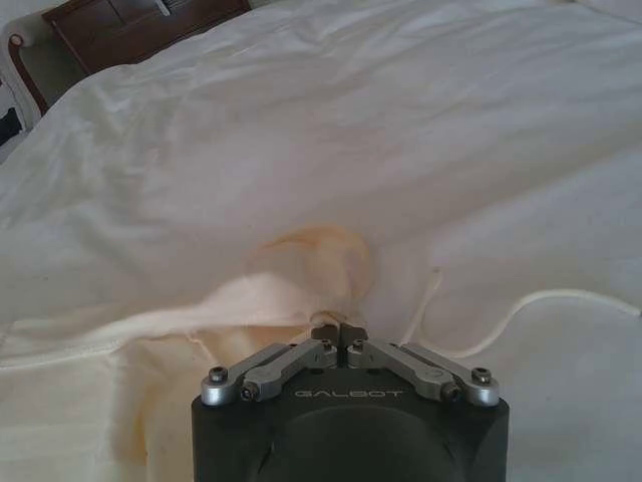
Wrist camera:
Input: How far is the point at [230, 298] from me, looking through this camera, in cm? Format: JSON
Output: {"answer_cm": 24.7}
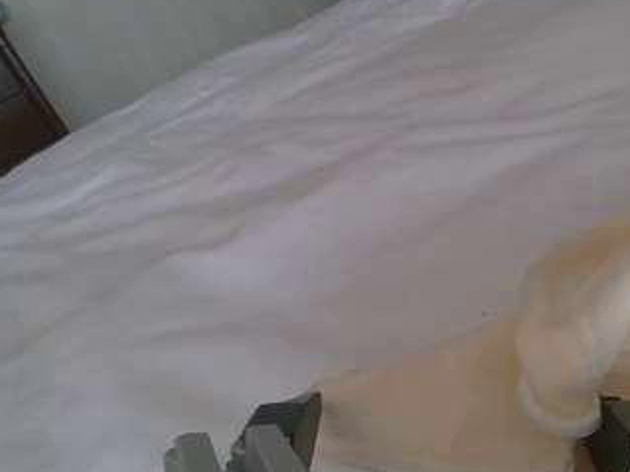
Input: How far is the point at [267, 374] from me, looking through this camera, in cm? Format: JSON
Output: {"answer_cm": 34.1}
